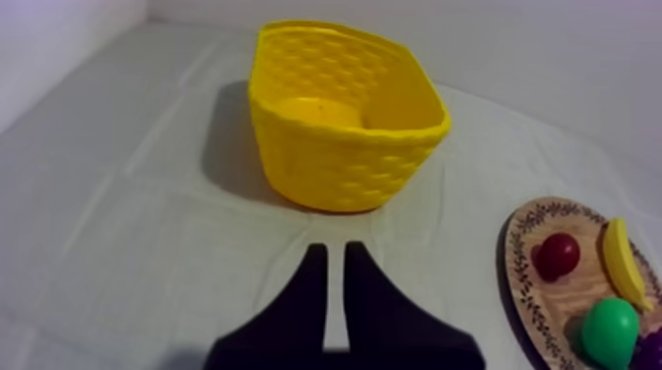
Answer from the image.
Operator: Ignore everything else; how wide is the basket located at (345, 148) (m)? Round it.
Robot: 0.18m
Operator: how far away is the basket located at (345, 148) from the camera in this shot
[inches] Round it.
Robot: 12in
